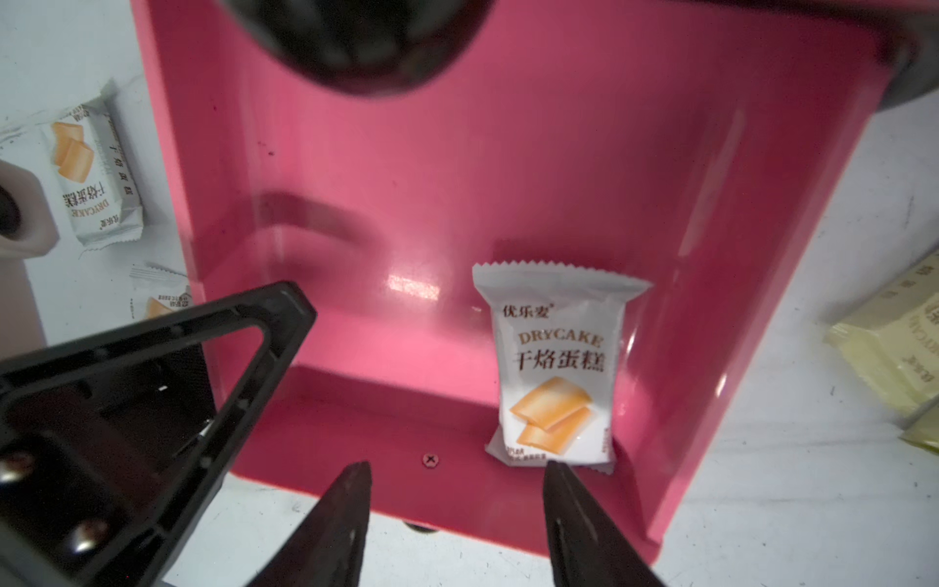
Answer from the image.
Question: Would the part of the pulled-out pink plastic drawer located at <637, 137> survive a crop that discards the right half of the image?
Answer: no

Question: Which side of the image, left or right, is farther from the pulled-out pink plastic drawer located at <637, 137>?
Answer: left

